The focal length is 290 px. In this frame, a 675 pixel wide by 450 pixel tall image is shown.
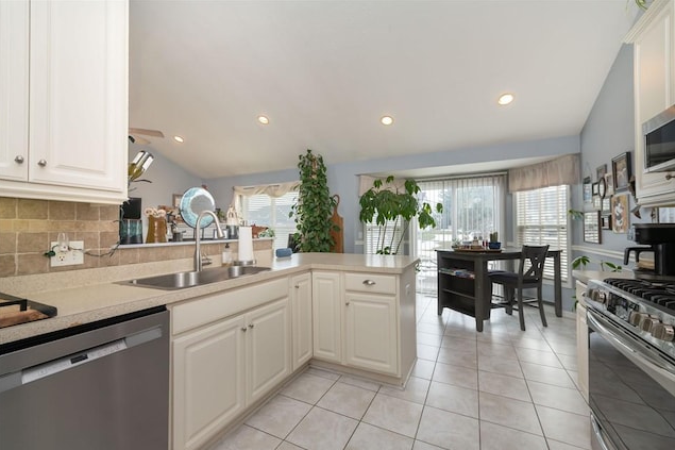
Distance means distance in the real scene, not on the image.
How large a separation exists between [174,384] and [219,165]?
520cm

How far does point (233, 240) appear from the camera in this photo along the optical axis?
89.7 inches

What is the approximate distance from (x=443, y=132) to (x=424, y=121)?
0.34 meters

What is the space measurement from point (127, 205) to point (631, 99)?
153 inches

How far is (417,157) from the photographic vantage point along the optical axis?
4.35 meters

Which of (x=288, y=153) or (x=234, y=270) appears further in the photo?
(x=288, y=153)

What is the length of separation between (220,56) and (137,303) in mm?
2932

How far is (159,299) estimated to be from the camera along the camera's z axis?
119 centimetres

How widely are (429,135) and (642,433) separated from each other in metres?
3.44

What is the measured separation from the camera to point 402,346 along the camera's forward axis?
80.3 inches

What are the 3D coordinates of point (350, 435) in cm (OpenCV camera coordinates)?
(7, 117, 159)

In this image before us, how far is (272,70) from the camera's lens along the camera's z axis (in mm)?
3183

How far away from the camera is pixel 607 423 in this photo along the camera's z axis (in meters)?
1.25

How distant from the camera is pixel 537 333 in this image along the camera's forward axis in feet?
10.2

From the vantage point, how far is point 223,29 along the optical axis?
9.00 feet

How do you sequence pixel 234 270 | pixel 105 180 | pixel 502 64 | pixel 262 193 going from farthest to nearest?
1. pixel 262 193
2. pixel 502 64
3. pixel 234 270
4. pixel 105 180

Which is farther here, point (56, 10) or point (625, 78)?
point (625, 78)

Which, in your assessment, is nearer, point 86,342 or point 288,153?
point 86,342

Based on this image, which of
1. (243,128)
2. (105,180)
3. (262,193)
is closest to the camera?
(105,180)

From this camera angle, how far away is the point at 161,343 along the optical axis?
1.18 meters

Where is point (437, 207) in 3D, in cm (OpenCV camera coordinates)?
(162, -28, 466)

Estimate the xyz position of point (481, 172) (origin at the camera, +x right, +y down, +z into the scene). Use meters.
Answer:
(2.29, -0.83, 4.59)

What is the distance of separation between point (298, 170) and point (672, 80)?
4678mm
